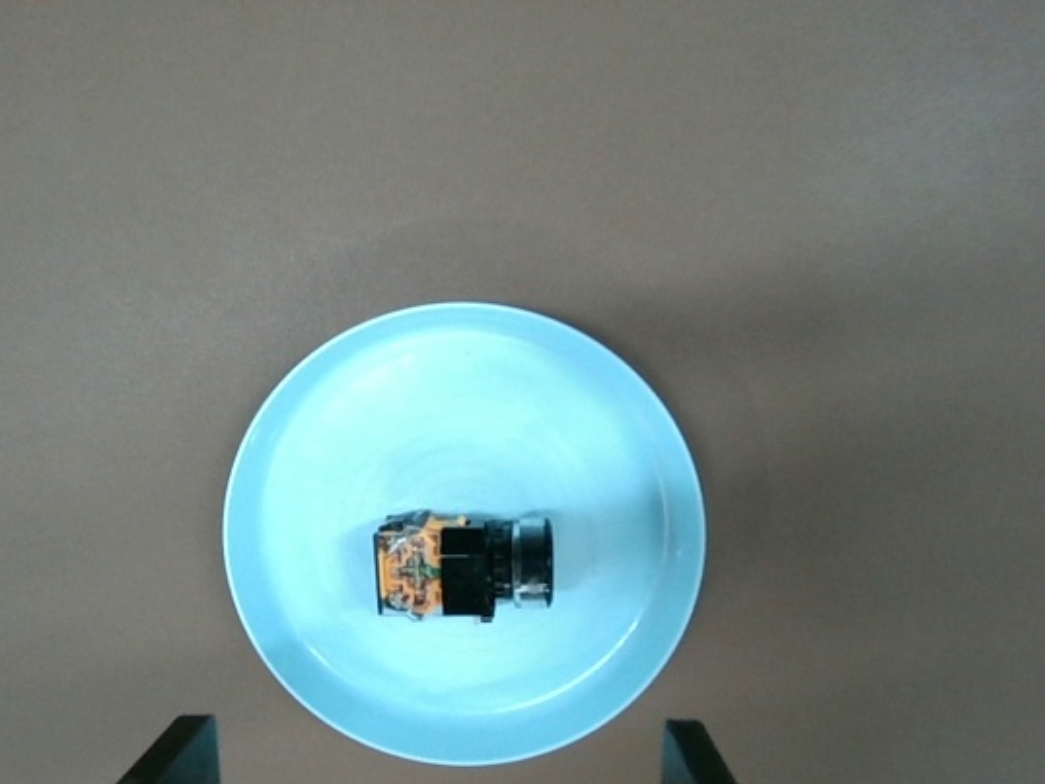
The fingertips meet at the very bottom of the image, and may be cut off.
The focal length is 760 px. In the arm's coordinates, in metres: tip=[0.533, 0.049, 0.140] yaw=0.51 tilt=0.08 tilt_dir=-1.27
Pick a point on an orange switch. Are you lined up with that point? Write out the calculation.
Orange switch: at (464, 570)
Spot straight below the gripper: (464, 591)
Error right in the image ≈ 0.001 m
Error up in the image ≈ 0.008 m
Image right, in the arm's axes = (cos(yaw), sin(yaw)) = (cos(0.51), sin(0.51)) = (0.873, 0.488)
Image up, in the arm's axes = (-sin(yaw), cos(yaw)) = (-0.488, 0.873)
Move = error right × image right + error up × image up = 0.001 × (0.873, 0.488) + 0.008 × (-0.488, 0.873) = (-0.003, 0.007) m
Target = tip + move = (0.533, 0.049) + (-0.003, 0.007) = (0.530, 0.056) m
Distance to move = √((-0.003)² + 0.007²) = 0.008 m
Lined up (within 0.02 m)? 0.008 < 0.02, so yes
